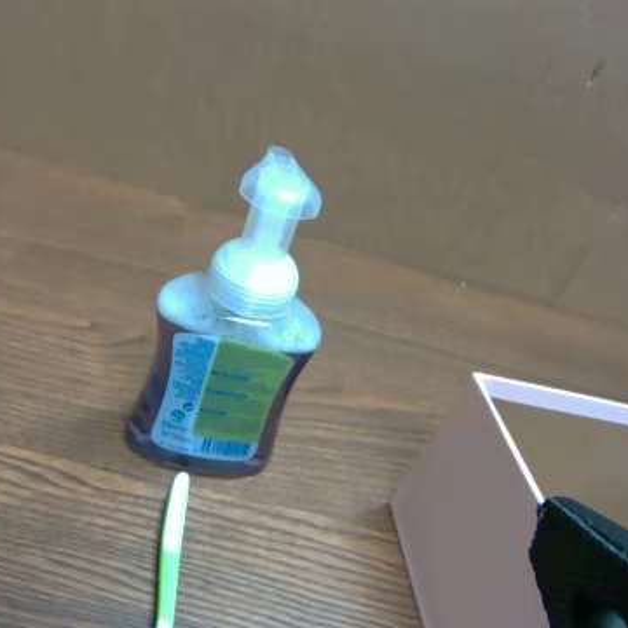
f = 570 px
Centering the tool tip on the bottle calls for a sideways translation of 0.011 metres left.
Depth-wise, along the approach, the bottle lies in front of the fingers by 0.158 metres.
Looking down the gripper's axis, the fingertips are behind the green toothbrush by 0.145 metres.
